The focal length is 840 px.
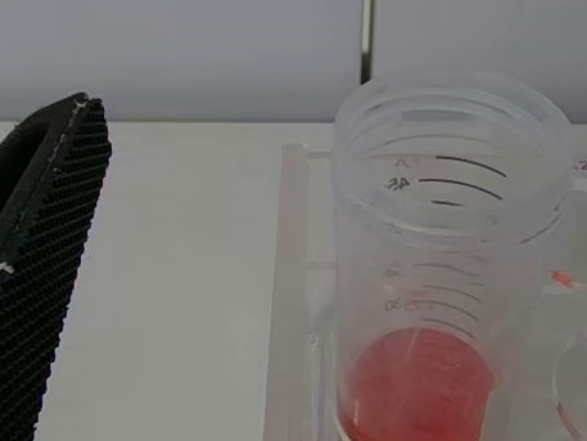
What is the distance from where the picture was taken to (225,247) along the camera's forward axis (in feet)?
0.835

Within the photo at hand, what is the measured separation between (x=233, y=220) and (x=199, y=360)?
52 millimetres

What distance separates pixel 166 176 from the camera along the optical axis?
0.909 feet

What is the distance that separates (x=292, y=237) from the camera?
25.2 cm

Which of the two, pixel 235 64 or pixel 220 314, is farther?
pixel 235 64

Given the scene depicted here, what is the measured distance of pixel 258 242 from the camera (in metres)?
0.257

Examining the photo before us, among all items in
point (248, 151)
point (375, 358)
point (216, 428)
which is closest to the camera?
point (375, 358)

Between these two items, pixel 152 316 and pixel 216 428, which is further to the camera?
pixel 152 316

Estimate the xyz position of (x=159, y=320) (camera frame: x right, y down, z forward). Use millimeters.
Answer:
(-36, 27, 236)

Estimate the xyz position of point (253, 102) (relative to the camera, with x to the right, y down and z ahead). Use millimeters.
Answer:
(-14, -43, 301)

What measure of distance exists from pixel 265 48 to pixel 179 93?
3.6 centimetres

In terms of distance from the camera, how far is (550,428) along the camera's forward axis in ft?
0.666

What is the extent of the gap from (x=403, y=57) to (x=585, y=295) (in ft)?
0.340

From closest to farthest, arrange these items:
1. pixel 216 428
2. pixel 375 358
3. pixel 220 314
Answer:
1. pixel 375 358
2. pixel 216 428
3. pixel 220 314

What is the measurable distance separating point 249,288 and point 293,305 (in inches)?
0.66

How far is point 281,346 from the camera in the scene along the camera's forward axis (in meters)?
0.222

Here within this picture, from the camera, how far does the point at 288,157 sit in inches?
10.86

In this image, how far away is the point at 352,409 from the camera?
139 millimetres

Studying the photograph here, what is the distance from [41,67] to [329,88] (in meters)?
0.101

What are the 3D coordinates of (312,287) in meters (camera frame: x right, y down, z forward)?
(0.006, 0.019, 0.241)

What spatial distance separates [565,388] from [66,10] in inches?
7.65

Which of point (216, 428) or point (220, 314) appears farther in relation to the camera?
point (220, 314)

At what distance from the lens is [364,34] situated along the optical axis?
281 millimetres
